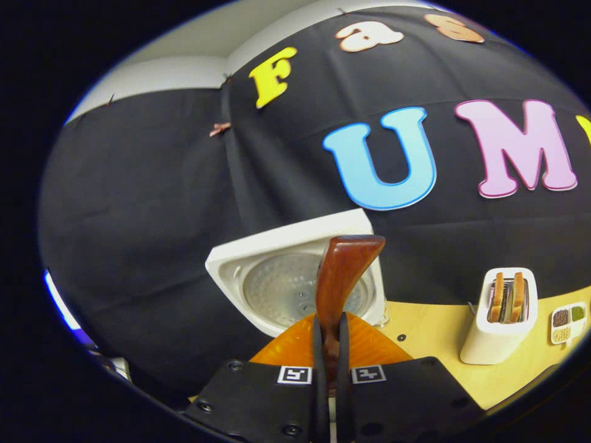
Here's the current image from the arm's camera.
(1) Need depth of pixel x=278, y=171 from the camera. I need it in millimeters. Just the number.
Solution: 638
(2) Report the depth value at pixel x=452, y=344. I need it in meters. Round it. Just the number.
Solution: 0.25
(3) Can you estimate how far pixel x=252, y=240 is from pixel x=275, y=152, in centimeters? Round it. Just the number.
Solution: 47
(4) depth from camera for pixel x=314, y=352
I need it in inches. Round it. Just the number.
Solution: 3
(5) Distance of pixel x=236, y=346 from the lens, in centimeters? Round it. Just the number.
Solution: 81
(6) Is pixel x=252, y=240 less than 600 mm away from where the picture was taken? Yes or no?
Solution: Yes
